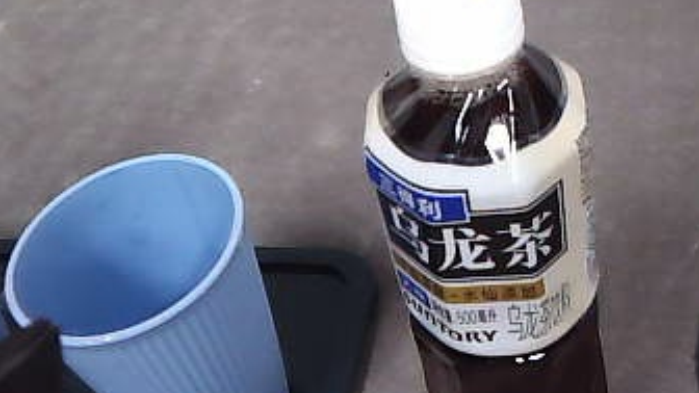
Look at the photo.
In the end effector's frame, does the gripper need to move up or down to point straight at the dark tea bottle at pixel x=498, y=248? Down.
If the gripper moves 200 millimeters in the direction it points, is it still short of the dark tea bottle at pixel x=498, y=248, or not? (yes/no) No.
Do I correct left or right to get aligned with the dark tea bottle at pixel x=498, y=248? Right.
